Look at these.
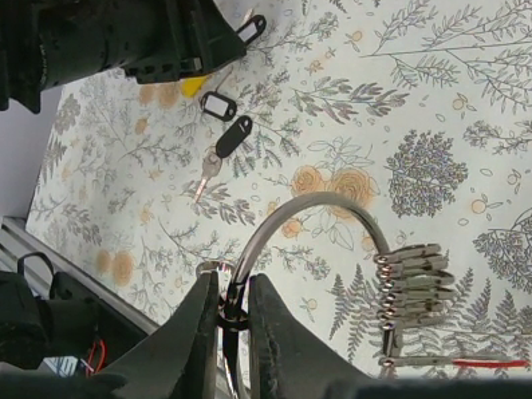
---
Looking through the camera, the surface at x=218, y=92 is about 51.7 cm away.
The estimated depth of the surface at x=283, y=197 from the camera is 44.5 cm.
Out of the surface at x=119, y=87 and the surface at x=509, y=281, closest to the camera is the surface at x=509, y=281.
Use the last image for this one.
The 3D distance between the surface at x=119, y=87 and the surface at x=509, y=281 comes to 48.6 cm.
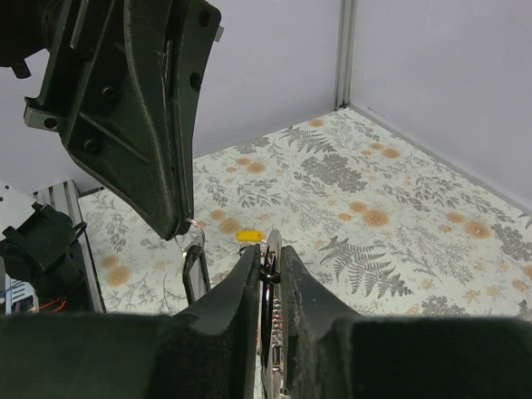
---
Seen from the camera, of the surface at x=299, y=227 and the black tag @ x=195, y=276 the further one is the surface at x=299, y=227.
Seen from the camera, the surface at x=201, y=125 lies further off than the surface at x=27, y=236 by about 40.6 cm.
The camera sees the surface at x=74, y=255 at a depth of 59.2 cm.
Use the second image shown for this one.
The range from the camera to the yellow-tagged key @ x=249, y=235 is 61.6 cm.
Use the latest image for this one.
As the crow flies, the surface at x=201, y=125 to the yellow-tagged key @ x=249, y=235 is 36.1 cm.
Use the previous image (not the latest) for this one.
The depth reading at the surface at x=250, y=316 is 12.0 cm.
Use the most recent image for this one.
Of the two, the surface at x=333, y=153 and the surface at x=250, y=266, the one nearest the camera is the surface at x=250, y=266.
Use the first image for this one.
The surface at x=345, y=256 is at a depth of 39.7 cm.
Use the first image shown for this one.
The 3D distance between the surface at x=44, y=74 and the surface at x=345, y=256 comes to 24.4 cm.
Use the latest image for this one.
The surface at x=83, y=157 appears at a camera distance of 18.6 cm.
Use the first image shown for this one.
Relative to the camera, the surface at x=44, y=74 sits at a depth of 32.5 cm.
